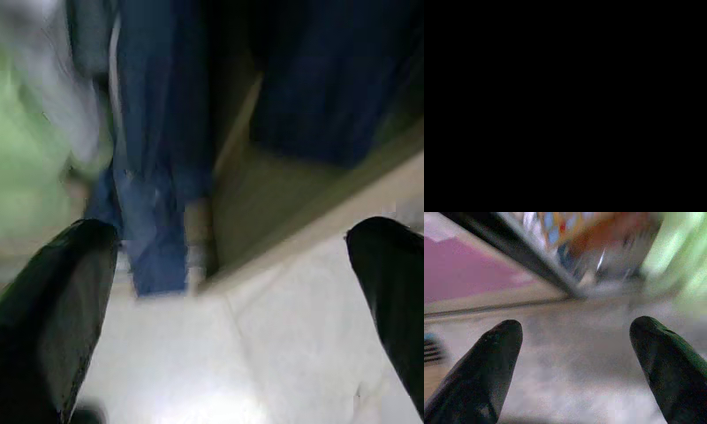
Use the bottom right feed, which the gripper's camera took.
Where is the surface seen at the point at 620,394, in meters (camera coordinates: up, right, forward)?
(-0.256, 0.179, 0.594)

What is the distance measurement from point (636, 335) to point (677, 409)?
39 mm

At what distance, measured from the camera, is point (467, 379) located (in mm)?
56

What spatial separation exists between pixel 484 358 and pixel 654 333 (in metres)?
0.069

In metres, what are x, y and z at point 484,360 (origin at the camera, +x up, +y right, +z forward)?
(-0.015, -0.029, 0.062)

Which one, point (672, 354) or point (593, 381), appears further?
point (593, 381)

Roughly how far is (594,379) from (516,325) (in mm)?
581

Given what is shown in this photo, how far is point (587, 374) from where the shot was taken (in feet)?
2.057

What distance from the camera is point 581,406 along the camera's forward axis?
0.638 meters

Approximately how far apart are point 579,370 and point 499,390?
0.592m

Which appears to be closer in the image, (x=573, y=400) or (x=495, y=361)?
(x=495, y=361)

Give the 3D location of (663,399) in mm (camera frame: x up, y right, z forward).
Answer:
(-32, 38, 70)

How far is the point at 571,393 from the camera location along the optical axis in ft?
2.130

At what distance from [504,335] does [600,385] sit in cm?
59.9

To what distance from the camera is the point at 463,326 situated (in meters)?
0.842

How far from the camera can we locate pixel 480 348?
0.067 meters

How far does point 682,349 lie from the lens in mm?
64

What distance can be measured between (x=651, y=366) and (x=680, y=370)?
0.72 inches

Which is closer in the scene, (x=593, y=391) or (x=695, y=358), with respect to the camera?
(x=695, y=358)

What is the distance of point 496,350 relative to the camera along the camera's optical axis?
0.068 metres

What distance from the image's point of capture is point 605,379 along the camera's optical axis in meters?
0.608
